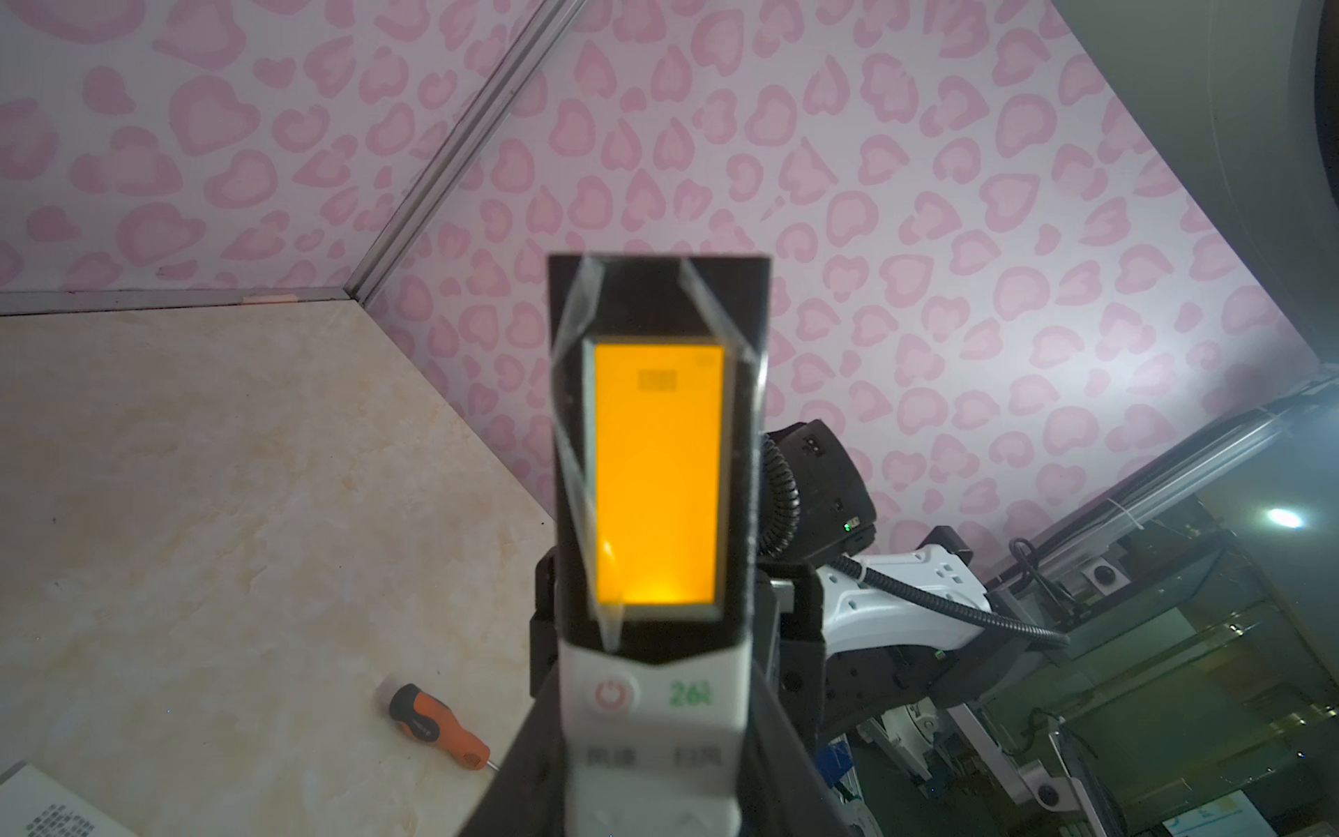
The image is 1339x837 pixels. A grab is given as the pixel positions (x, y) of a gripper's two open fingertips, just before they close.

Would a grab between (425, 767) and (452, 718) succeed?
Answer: Yes

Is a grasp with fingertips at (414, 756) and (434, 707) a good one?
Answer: Yes

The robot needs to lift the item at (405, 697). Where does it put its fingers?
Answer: [[377, 748], [451, 705]]

